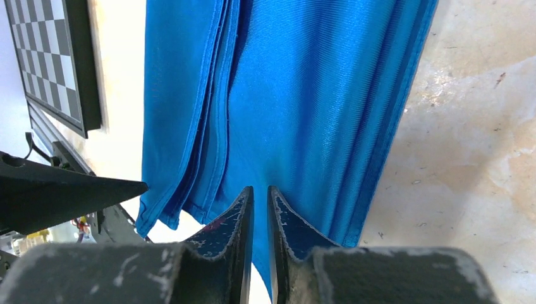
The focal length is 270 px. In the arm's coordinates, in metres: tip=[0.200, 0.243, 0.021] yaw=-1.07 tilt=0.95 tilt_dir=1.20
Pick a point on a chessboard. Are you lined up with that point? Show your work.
Chessboard: at (50, 31)
Where the gripper would land if lowered vertically: (267, 189)
Offset right in the image ≈ -0.311 m
Offset up in the image ≈ 0.125 m
Image right, in the arm's axes = (cos(yaw), sin(yaw)) = (cos(-1.07), sin(-1.07)) = (0.480, -0.877)
Image up, in the arm's axes = (-sin(yaw), cos(yaw)) = (0.877, 0.480)
Move = offset right × image right + offset up × image up = -0.311 × (0.480, -0.877) + 0.125 × (0.877, 0.480) = (-0.040, 0.333) m
New position = tip + move = (0.200, 0.243) + (-0.040, 0.333) = (0.160, 0.576) m
Distance to move = √((-0.040)² + 0.333²) = 0.335 m
Lined up (within 0.02 m)? 0.335 ≥ 0.02, so no
